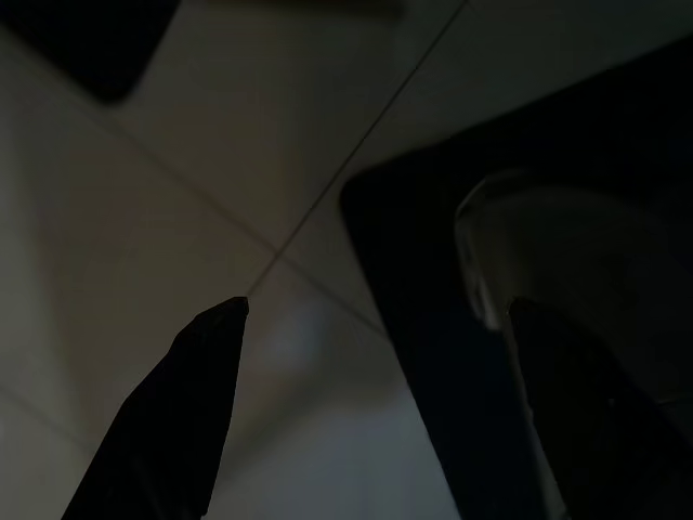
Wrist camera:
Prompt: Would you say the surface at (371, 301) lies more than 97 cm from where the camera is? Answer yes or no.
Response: no

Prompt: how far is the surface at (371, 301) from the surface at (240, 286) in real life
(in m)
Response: Roughly 0.179 m in a straight line.

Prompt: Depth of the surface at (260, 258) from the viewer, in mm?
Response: That's 577 mm.

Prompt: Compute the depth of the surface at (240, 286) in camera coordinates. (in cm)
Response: It's roughly 58.9 cm from the lens.

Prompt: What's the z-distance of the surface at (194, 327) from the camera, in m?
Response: I'd estimate 0.092 m.

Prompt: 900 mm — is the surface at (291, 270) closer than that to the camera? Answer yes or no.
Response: yes

